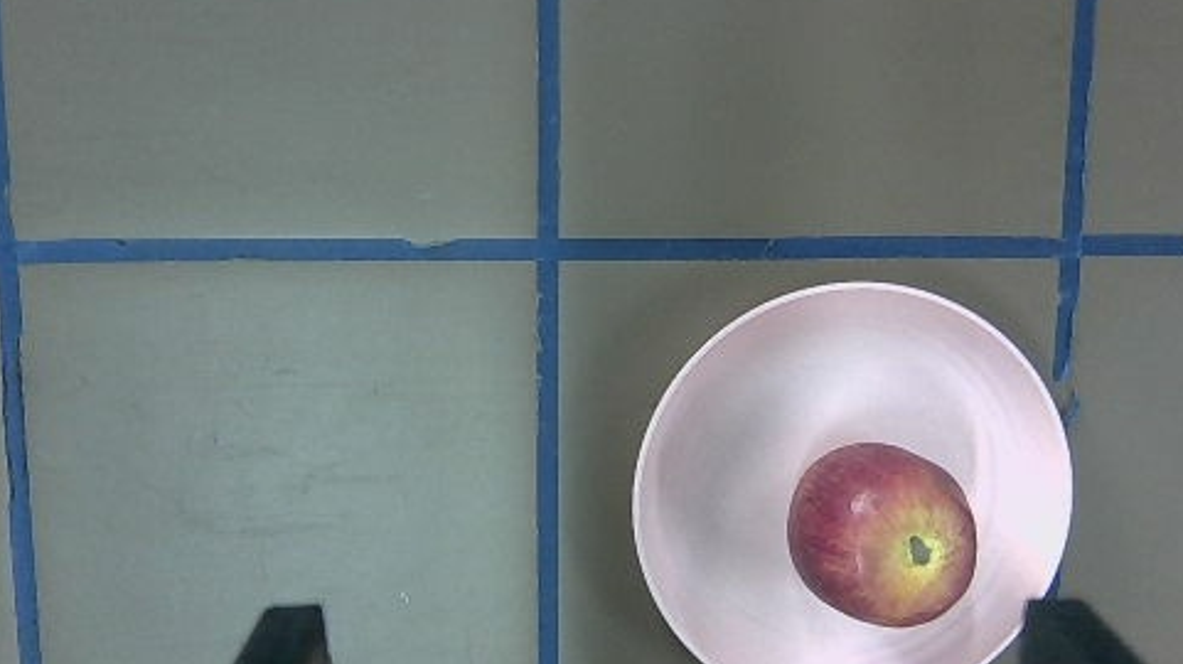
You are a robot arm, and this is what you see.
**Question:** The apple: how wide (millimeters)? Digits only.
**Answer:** 76

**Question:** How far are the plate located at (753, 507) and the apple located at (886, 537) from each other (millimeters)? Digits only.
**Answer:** 78

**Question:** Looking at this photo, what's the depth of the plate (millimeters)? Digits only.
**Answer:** 529

